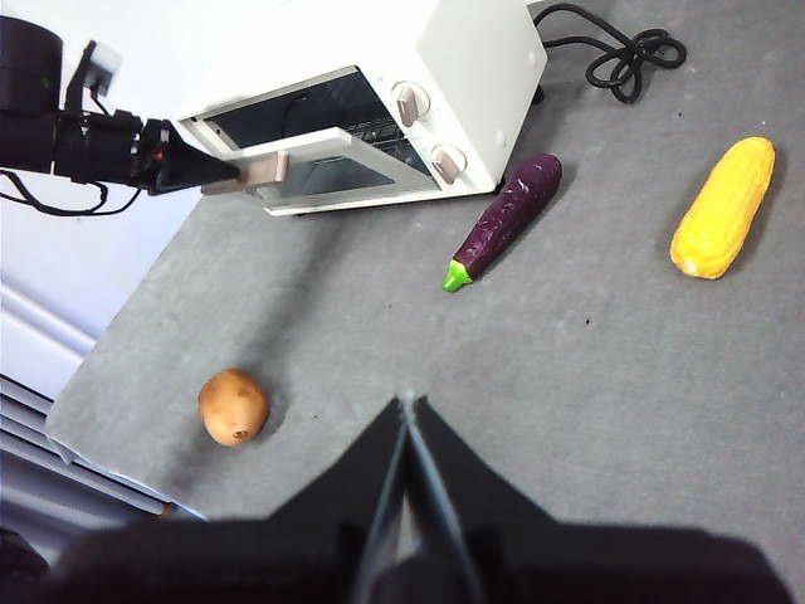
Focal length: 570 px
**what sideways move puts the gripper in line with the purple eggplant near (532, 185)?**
11.5 cm right

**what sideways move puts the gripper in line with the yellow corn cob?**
21.4 cm right

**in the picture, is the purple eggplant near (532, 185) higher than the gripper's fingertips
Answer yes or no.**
yes

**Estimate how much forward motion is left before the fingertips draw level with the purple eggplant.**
around 42.9 cm

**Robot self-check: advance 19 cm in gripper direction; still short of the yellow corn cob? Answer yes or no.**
yes

